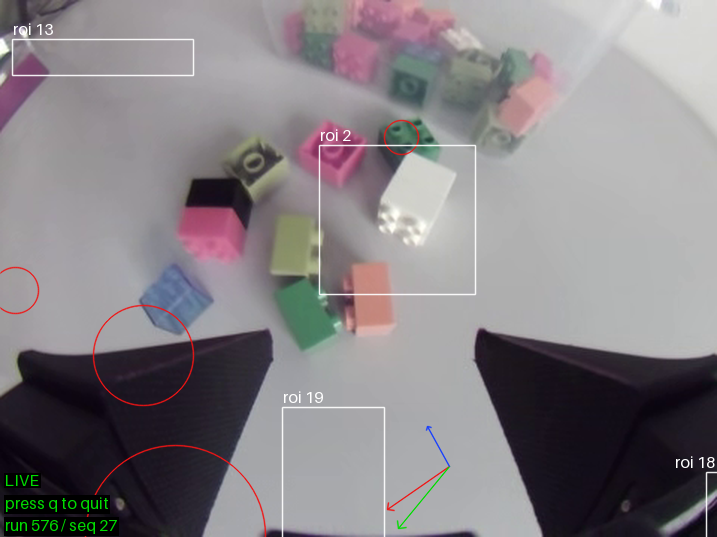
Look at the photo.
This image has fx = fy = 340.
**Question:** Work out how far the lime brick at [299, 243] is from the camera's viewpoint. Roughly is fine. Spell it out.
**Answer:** Seven inches

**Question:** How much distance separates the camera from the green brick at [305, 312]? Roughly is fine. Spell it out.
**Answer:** Six inches

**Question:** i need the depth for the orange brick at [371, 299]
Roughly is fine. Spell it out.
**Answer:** Six inches

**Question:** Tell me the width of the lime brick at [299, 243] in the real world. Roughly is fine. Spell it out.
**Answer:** One inch

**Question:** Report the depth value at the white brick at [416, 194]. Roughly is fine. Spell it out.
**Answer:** Seven inches

